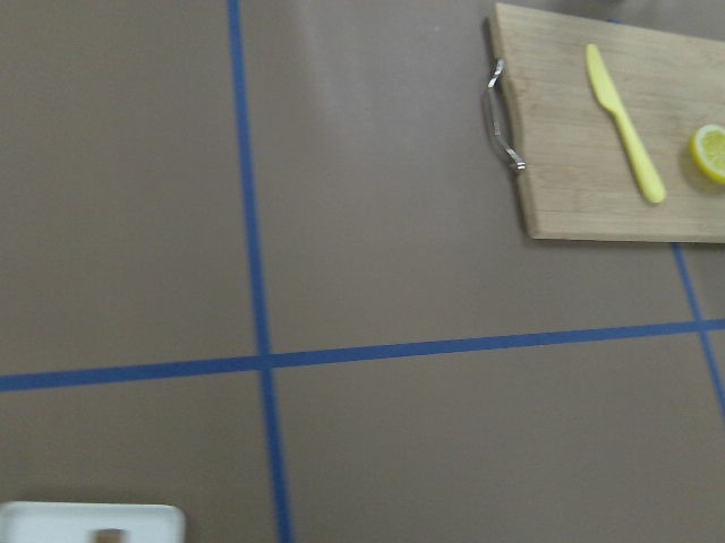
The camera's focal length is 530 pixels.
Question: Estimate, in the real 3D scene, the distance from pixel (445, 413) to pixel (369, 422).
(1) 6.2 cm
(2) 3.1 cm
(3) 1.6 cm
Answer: 1

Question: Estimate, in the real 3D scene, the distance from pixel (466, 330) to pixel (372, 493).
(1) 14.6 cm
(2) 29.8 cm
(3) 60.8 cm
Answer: 1

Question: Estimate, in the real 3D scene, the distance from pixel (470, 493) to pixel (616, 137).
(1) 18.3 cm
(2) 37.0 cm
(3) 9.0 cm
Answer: 2

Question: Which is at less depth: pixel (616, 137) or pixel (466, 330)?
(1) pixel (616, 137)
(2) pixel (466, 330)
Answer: 2

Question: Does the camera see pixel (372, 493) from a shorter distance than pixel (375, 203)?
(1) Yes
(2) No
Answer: 1

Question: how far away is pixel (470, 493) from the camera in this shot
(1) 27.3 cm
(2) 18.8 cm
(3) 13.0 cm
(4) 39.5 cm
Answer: 4

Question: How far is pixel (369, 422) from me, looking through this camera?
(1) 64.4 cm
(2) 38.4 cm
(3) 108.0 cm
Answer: 2

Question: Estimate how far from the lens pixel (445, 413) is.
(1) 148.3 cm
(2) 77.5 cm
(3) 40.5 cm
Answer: 3

